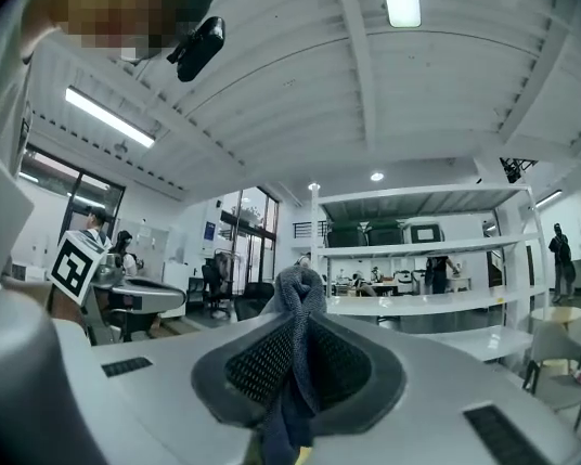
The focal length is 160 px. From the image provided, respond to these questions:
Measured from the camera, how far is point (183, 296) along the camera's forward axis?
0.221m

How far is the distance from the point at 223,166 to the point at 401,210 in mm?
2358

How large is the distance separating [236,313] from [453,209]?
2.458 meters

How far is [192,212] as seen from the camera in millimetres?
3729

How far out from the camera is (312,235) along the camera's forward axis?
1.255 meters

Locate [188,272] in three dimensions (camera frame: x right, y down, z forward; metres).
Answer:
(-2.090, 0.810, 3.030)

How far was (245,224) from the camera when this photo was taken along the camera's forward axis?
17.682 ft

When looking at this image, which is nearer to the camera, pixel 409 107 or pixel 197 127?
pixel 409 107

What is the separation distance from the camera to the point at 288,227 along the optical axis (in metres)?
6.681

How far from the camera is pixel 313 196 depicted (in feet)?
4.393

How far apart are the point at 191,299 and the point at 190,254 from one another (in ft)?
3.411

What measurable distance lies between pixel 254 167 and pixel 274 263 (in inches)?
174.89

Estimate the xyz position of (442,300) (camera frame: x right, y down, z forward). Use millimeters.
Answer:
(1127, 515, 888)

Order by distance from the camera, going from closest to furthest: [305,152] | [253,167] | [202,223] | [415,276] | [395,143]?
[395,143]
[305,152]
[253,167]
[202,223]
[415,276]

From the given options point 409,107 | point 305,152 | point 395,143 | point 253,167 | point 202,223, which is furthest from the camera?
point 202,223

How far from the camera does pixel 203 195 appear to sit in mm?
3110

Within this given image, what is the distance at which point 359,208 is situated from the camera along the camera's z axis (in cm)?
138.7

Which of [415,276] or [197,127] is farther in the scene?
[415,276]

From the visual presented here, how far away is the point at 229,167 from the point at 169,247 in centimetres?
197.8

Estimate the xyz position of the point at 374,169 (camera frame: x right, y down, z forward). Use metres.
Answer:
(2.756, -2.093, 4.838)

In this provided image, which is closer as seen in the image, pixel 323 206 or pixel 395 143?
pixel 323 206

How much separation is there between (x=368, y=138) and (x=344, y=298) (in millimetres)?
1715

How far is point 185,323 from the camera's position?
8.014 feet
